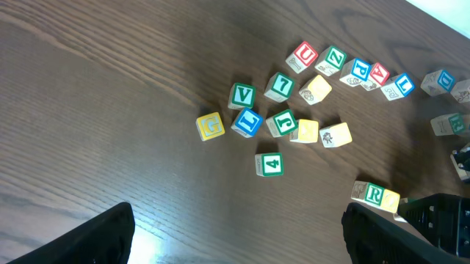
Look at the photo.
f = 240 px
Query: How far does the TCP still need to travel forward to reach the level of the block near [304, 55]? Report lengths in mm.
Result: About 295 mm.
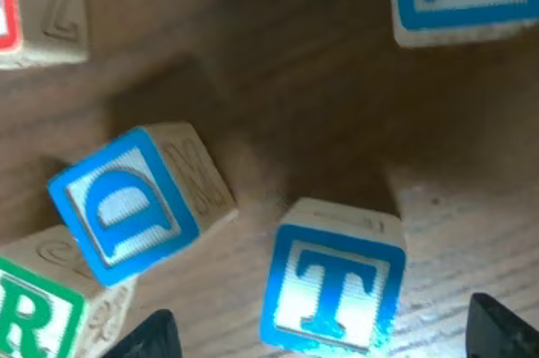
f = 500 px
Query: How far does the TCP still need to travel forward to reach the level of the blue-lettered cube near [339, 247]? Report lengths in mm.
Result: About 23 mm.
